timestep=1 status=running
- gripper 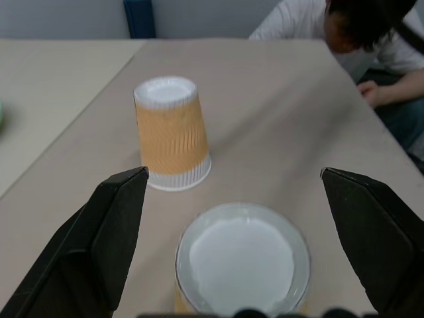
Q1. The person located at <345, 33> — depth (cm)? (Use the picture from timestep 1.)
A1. 75.3 cm.

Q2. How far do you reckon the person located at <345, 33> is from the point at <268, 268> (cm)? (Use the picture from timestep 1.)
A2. 85.4 cm.

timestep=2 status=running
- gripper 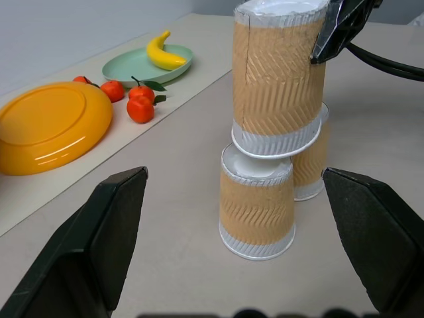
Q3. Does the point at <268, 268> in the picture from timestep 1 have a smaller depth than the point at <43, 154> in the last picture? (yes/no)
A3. Yes.

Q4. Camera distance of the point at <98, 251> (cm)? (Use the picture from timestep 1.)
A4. 6.1 cm.

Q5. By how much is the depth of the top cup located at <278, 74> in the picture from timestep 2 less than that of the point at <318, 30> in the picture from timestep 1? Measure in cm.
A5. 68.3 cm.

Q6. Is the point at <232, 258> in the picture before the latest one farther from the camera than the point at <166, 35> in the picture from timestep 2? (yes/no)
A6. No.

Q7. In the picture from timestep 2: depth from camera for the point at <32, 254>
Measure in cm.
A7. 25.3 cm.

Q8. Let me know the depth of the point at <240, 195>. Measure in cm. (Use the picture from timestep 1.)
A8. 23.4 cm.

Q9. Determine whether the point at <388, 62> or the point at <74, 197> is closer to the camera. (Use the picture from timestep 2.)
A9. The point at <388, 62>.

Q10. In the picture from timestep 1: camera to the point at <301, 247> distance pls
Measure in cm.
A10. 10.7 cm.

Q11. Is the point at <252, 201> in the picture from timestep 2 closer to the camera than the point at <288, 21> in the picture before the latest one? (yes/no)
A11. Yes.

